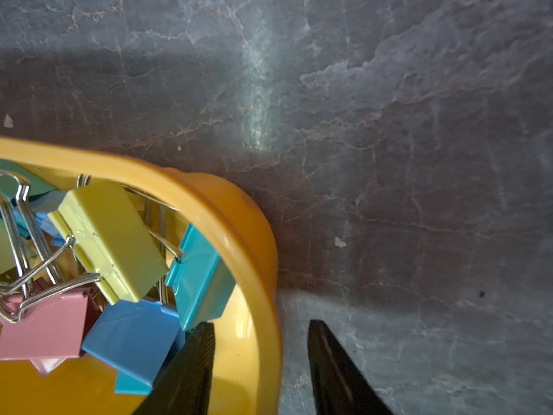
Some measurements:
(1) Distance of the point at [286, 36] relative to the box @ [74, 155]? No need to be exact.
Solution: 94 millimeters
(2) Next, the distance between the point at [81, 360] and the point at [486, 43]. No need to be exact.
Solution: 282 millimeters
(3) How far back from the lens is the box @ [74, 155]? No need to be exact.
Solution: 57 millimeters
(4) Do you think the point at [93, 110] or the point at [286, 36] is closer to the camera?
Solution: the point at [286, 36]
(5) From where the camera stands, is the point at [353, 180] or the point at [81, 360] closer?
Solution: the point at [353, 180]
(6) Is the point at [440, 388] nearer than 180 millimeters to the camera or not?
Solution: yes
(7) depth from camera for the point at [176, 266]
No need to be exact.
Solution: 115 millimeters
